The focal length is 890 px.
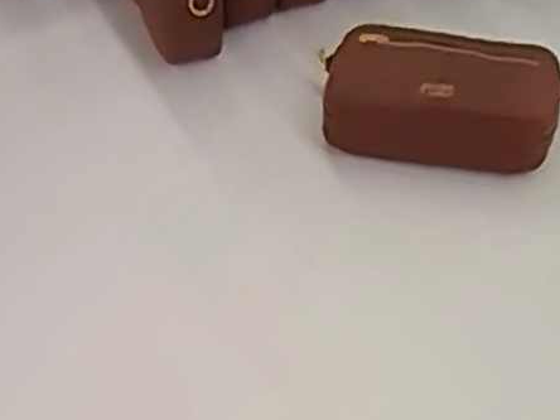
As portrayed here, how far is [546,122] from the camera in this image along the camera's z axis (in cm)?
73.0

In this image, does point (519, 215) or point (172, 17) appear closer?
point (519, 215)

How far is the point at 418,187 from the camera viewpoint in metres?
0.756

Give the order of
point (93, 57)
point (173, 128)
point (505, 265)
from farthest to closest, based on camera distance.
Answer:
point (93, 57), point (173, 128), point (505, 265)

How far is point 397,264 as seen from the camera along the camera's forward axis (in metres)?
0.725

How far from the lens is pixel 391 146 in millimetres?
765

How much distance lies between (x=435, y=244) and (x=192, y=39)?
1.011 feet

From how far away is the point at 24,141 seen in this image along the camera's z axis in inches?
32.04

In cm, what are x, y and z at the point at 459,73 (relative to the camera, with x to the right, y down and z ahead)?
(14.6, -11.1, 73.6)

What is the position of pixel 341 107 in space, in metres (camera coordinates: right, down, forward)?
(0.052, -0.088, 0.775)

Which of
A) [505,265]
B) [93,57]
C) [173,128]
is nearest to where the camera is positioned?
[505,265]

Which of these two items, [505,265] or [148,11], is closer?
[505,265]

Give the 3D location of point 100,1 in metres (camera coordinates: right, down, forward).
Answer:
(-0.194, -0.225, 0.951)

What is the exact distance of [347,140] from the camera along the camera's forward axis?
2.548 ft

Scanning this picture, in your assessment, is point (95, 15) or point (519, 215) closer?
point (519, 215)

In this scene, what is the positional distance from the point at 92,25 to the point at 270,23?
0.612ft

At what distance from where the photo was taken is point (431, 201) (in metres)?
0.749

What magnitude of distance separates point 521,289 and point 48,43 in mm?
533

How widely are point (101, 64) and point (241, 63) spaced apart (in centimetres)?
13.9

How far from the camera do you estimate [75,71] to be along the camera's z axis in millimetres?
878

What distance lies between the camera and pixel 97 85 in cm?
85.2

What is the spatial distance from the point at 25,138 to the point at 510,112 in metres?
0.432

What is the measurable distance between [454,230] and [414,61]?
0.145 metres
